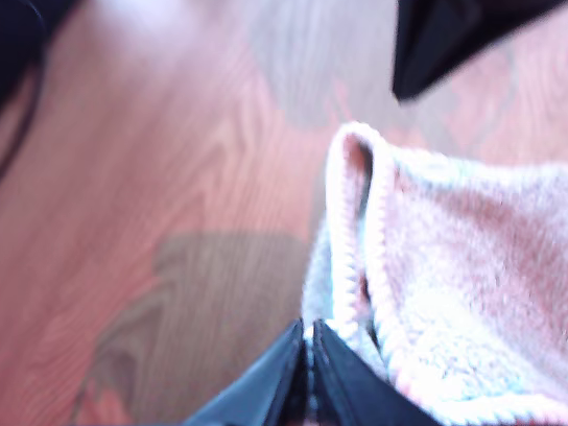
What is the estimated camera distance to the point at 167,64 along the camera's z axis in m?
0.334

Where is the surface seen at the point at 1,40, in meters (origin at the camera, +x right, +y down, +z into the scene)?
(-0.204, -0.125, 0.352)

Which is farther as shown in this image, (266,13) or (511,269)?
(266,13)

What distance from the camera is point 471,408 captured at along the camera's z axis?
0.581 feet

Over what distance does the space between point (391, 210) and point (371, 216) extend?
0.018 meters

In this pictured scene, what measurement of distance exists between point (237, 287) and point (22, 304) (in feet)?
0.429

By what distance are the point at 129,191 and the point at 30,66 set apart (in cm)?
13.0

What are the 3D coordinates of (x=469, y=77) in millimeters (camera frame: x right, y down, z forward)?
(116, -85, 300)

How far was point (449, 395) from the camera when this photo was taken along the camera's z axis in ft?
0.594

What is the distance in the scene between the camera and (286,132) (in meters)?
0.303

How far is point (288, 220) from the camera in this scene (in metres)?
0.282

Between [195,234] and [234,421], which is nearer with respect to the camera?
[234,421]

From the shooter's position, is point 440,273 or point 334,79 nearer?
point 440,273

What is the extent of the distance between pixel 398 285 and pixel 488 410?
6.1 cm

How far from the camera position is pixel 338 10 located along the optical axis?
331 mm

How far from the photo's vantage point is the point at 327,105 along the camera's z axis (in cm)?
30.6

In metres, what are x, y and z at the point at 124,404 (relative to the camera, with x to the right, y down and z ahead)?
(-0.087, 0.104, 0.256)

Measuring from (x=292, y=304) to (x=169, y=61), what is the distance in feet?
0.628

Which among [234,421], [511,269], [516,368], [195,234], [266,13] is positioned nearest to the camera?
[234,421]

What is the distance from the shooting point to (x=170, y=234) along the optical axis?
28.8 cm

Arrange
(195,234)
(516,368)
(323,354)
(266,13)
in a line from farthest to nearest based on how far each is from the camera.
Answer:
(266,13) → (195,234) → (516,368) → (323,354)

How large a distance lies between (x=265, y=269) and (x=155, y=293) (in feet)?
0.218

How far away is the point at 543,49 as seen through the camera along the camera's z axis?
300 mm
